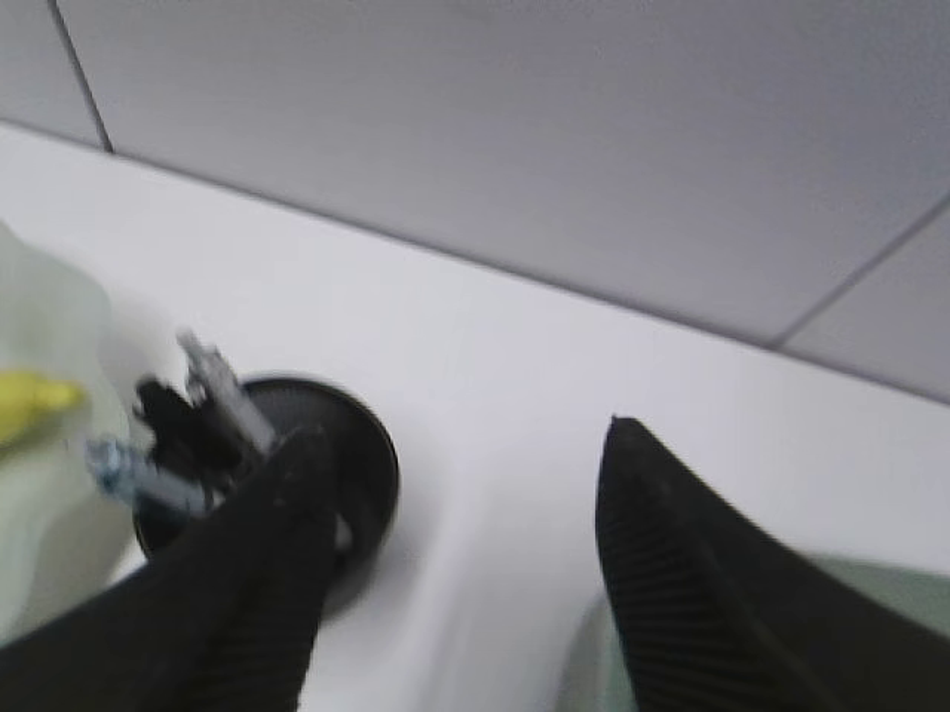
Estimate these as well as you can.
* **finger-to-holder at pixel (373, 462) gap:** 13.4 cm
